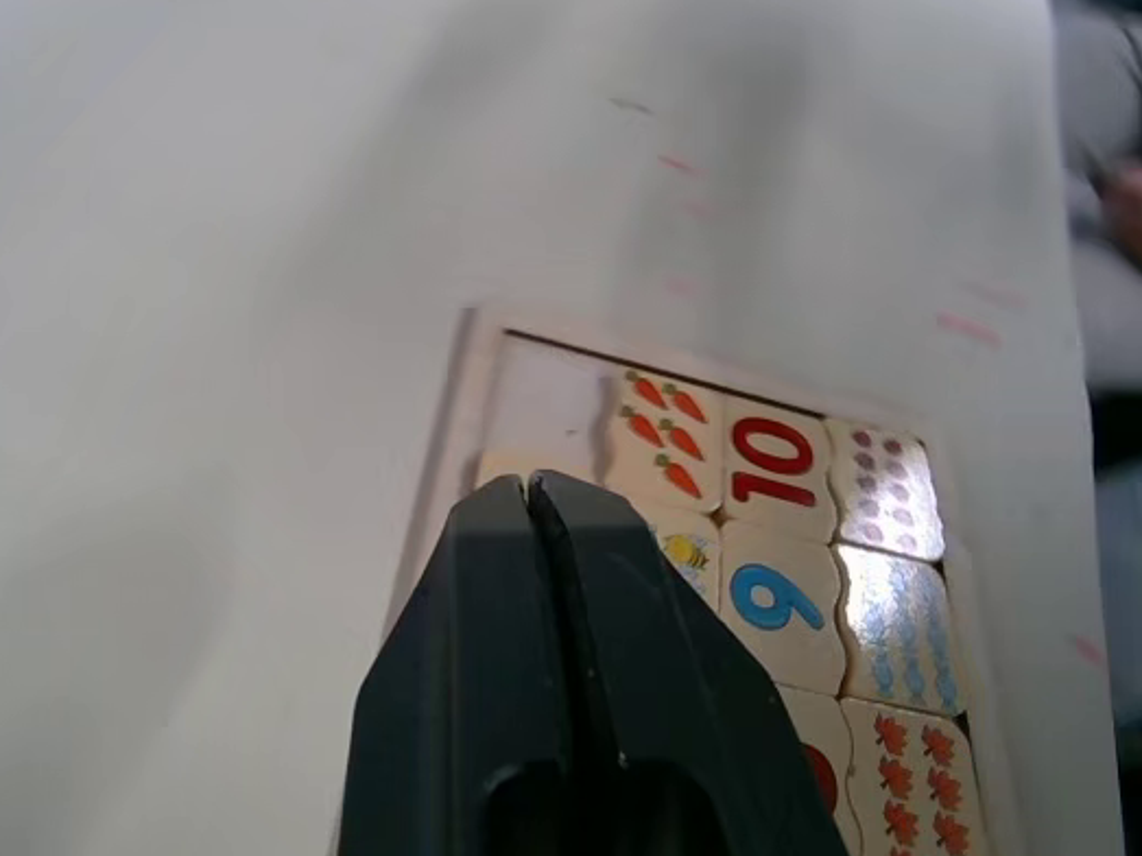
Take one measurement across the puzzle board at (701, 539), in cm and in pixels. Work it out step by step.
True size ≈ 14.2 cm
Edges: (455, 372), (1000, 742)
Apparent size = sqrt((1000 - 455)^2 + (742 - 372)^2) = 659 px
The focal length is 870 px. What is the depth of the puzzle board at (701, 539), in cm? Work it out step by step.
Depth = focal length * true size / apparent size = 870 * 14.2 / 659 = 18.7 cm
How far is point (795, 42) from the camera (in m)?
0.322
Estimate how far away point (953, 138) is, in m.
0.306
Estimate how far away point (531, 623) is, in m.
0.067
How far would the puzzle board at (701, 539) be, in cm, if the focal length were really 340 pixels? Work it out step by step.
Depth = focal length * true size / apparent size = 340 * 14.2 / 659 = 7.3 cm
